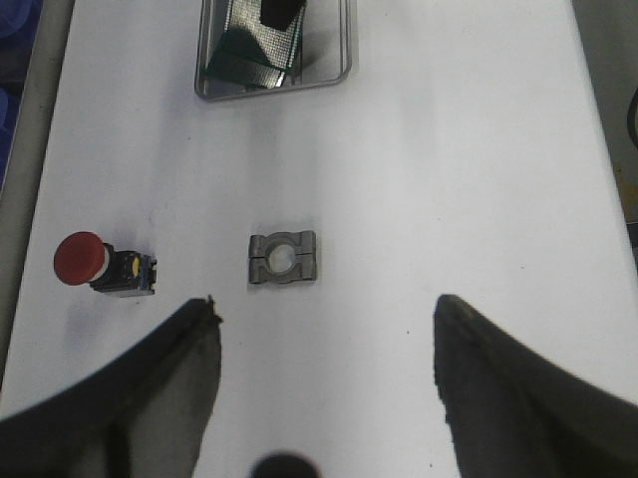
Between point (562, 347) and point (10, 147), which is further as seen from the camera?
point (10, 147)

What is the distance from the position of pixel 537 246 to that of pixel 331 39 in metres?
0.242

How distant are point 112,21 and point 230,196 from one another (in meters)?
0.238

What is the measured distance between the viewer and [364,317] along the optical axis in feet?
1.145

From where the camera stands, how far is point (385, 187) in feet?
1.237

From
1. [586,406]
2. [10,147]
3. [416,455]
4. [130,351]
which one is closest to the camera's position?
[586,406]

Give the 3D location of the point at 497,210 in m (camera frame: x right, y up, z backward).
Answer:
(0.127, 0.006, -0.352)

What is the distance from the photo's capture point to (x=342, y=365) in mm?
342

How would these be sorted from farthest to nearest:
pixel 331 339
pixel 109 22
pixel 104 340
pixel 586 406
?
pixel 109 22 > pixel 104 340 > pixel 331 339 > pixel 586 406

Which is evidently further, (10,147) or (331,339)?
(10,147)

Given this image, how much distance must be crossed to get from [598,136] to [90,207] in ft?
1.333

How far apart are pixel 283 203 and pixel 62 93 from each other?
25.5cm

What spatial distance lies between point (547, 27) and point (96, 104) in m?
0.396

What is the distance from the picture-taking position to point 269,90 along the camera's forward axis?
0.424m

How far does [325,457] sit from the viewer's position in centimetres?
32.6

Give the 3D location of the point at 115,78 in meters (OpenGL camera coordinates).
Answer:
(-0.193, 0.133, -0.467)

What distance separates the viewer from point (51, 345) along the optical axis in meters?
0.392

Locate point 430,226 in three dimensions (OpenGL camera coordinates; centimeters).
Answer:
(8.1, -0.5, -36.0)

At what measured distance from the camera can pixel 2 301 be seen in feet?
1.318

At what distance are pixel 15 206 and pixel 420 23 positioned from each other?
1.236 ft

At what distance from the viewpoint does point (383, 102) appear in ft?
1.315

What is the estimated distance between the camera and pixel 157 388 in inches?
3.14
